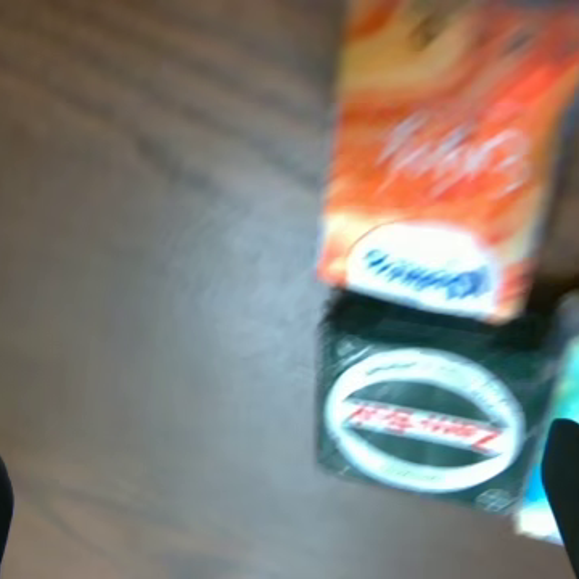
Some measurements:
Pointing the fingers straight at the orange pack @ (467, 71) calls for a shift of 4.1 cm right and 6.7 cm up.
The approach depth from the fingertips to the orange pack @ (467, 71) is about 4.1 cm.
